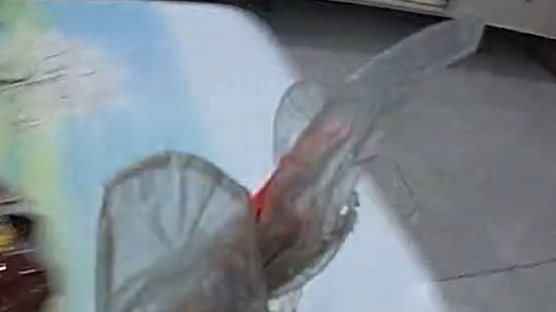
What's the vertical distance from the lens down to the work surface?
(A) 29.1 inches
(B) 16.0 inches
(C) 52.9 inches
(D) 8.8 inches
D
